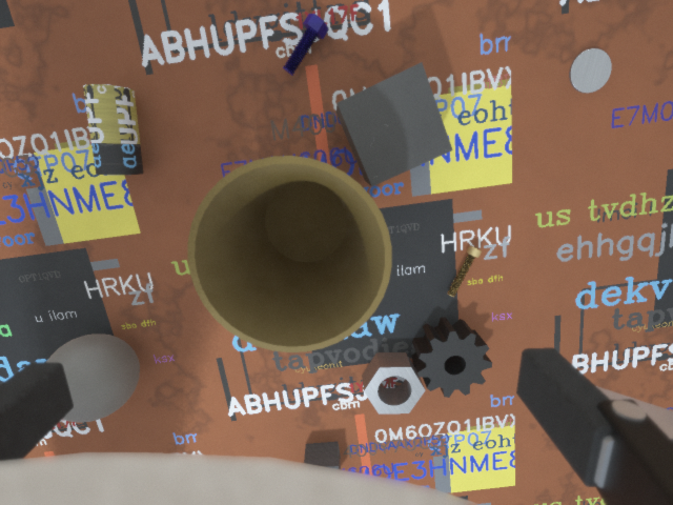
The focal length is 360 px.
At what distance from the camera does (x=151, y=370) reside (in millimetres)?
280

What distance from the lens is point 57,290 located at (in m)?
0.263

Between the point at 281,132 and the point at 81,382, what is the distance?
0.650 ft

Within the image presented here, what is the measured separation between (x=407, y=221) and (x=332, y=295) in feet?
0.277

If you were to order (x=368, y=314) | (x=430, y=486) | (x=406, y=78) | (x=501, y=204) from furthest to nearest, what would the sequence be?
(x=430, y=486) > (x=501, y=204) > (x=406, y=78) > (x=368, y=314)

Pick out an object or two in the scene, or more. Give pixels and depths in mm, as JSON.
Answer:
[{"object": "nut", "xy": [395, 395], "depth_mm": 277}, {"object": "ball", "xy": [98, 375], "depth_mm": 228}, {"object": "battery", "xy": [114, 129], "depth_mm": 212}, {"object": "gear", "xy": [454, 366], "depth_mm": 265}, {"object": "bolt", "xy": [464, 269], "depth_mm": 253}, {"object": "cup", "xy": [289, 254], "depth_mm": 253}]

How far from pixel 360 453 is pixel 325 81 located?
284mm

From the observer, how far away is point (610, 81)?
0.754 feet

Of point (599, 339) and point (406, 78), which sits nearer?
point (406, 78)

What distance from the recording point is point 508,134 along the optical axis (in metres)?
0.238

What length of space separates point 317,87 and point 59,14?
0.159 m

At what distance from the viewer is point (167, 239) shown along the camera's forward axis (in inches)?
9.99

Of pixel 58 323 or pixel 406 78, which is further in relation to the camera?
pixel 58 323

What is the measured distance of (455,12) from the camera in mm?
219

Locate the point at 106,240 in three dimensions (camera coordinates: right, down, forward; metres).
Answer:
(-0.160, -0.008, 0.254)

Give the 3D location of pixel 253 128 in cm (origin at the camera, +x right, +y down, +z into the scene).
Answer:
(-5.3, -8.0, 23.5)

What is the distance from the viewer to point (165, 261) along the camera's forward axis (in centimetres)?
25.8

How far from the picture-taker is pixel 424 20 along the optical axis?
22.0cm
